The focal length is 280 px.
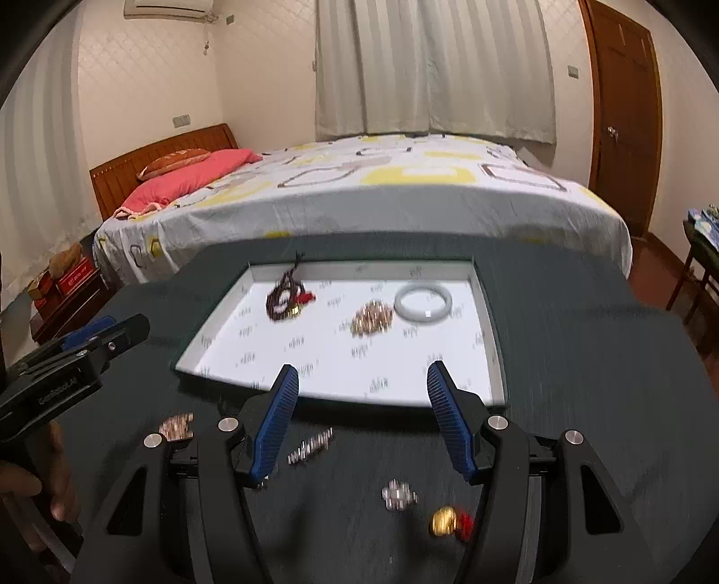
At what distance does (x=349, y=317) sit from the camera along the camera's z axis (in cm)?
31.8

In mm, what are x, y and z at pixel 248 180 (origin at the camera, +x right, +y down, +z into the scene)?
(-439, -463, 920)

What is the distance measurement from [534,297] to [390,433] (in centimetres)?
25.7

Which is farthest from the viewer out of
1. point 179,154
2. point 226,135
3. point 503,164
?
point 226,135

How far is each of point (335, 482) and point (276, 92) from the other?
91.04 inches

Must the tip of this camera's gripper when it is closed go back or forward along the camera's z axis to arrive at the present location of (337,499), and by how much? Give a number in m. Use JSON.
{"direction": "forward", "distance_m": 0.033}

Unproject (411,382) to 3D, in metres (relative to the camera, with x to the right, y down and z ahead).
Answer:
(0.044, 0.074, 0.239)

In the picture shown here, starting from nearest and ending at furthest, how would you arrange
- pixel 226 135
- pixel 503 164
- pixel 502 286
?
1. pixel 502 286
2. pixel 503 164
3. pixel 226 135

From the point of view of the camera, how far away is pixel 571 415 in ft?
0.582

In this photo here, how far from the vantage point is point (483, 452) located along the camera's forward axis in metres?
0.065

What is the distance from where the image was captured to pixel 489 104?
4.135 feet

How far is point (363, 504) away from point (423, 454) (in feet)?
0.196

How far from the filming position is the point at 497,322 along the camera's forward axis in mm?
286

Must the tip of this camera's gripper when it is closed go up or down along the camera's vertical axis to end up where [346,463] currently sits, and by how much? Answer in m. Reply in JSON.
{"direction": "down", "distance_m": 0.089}

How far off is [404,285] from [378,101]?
65.92 inches

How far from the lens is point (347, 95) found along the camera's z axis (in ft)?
4.850

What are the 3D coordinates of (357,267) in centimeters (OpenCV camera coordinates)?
(-0.8, -4.4, 36.6)

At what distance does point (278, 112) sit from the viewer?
1.681 m

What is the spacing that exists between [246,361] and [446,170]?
1.958ft

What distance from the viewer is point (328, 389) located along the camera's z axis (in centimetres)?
24.4

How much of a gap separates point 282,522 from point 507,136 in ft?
6.490

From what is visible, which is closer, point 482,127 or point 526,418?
point 526,418

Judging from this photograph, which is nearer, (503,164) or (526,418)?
(526,418)

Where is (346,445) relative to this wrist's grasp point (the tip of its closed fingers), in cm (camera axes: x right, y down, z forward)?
(-1.4, 7.8, 6.9)

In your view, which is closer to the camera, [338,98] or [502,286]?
[502,286]

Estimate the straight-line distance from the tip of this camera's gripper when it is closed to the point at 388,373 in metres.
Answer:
0.128

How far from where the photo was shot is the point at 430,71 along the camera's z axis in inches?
49.32
